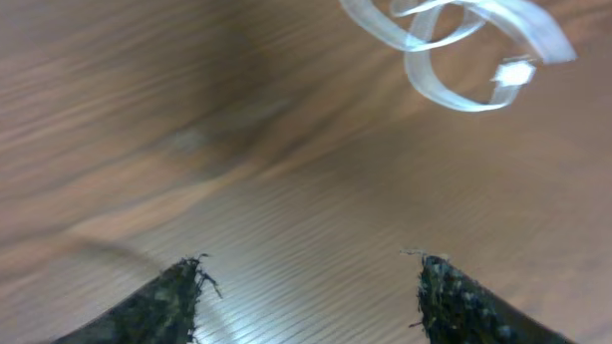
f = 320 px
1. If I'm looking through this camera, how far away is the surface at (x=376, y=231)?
230 mm
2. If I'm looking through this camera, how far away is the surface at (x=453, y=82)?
252 mm
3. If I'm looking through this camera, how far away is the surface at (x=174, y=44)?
214 mm
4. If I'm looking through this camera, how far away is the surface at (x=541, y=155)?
262 mm
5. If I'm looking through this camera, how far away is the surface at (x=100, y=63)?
204 mm
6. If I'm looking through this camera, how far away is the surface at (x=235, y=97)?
219 mm
